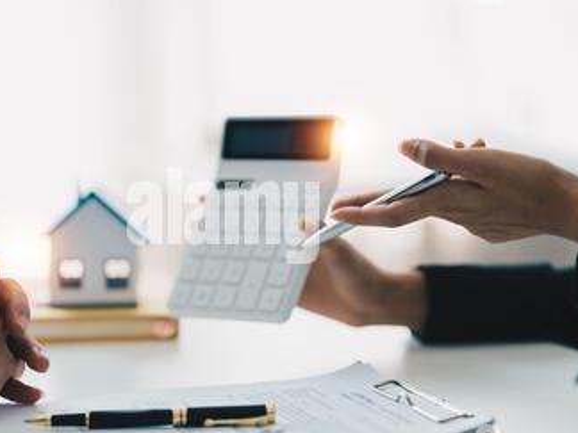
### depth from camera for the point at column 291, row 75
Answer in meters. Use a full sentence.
The range from the camera to the point at column 291, row 75 is 1.584m.

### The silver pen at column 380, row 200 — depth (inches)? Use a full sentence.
The depth of the silver pen at column 380, row 200 is 39.0in.

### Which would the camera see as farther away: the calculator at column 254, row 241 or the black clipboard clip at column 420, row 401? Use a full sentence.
For the calculator at column 254, row 241 versus the black clipboard clip at column 420, row 401, the deeper object is the calculator.

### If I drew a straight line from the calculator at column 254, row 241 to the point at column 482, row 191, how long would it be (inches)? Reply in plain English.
Straight-line distance, the calculator at column 254, row 241 to the point at column 482, row 191: 9.0in.

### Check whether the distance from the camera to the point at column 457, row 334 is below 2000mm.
yes

